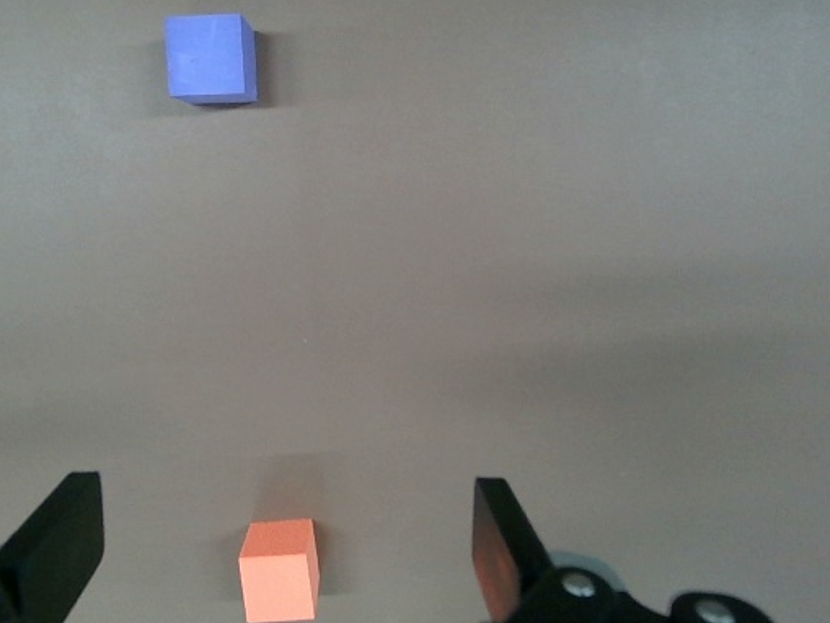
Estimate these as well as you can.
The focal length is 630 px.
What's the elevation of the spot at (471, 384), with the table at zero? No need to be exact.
approximately 0 cm
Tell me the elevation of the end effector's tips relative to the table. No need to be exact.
approximately 40 cm
